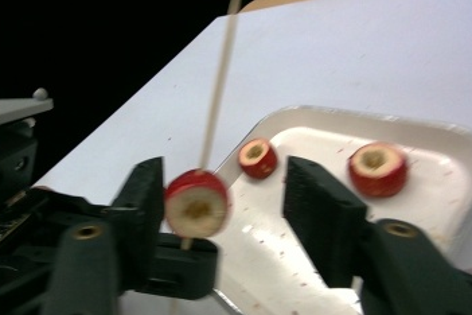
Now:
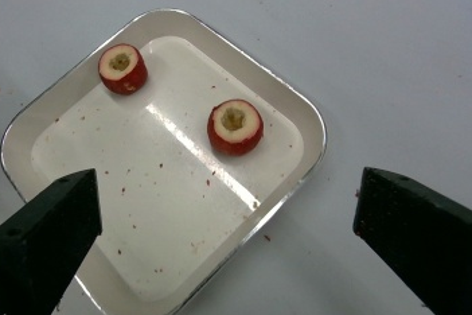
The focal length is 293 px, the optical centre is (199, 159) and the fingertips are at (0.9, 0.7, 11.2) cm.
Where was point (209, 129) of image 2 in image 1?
[350, 175]
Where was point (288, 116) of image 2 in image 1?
[431, 148]
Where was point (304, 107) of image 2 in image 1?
[445, 134]
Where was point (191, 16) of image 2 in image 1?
[304, 106]
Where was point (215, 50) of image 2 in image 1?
[332, 124]
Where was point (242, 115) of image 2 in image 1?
[380, 156]
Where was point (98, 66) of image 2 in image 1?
[238, 159]
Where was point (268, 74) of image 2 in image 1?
[391, 119]
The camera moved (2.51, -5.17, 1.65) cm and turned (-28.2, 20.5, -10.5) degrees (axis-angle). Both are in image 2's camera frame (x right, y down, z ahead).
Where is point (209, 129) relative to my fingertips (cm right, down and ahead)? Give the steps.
Match in image 1: (350, 175)
Lens distortion: small
With the camera's turn undone = (350, 175) rotated by (28.2, -20.5, 10.5) degrees = (247, 46)
Parallax in y = 46 - 129 = -83 px
Pixels from centre = 46 - 159 = -113 px
Depth = (focal length × move down - pixels from centre × move ahead) / parallax = (293 × (-5.17) - (-113) × 1.65) / (-83) = (-1514.81 - (-186.45)) / (-83) = -1328.36 / (-83) = 16.0 cm
Right of the camera = (x - centre x) × depth / focal length = (209 - 199) × 16.0 / 293 = 0.5 cm
Down from the camera = (y - centre y) × depth / focal length = (129 - 159) × 16.0 / 293 = -1.6 cm
Offset = (right, down, depth) - fingertips = (0.5, -1.6, 16.0) - (0.9, 0.7, 11.2) = (-0.4, -2.3, 4.8) cm
Is that point where the fingertips would close? no
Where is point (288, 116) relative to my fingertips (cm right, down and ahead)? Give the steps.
Match in image 1: (431, 148)
Lens distortion: small
With the camera's turn undone = (431, 148) rotated by (28.2, -20.5, 10.5) degrees = (318, 38)
Parallax in y = 38 - 116 = -78 px
Pixels from centre = 38 - 159 = -121 px
Depth = (focal length × move down - pixels from centre × move ahead) / parallax = (293 × (-5.17) - (-121) × 1.65) / (-78) = (-1514.81 - (-199.65)) / (-78) = -1315.16 / (-78) = 16.9 cm
Right of the camera = (x - centre x) × depth / focal length = (288 - 199) × 16.9 / 293 = 5.1 cm
Down from the camera = (y - centre y) × depth / focal length = (116 - 159) × 16.9 / 293 = -2.5 cm
Offset = (right, down, depth) - fingertips = (5.1, -2.5, 16.9) - (0.9, 0.7, 11.2) = (4.2, -3.2, 5.7) cm
Is that point where the fingertips would close? no
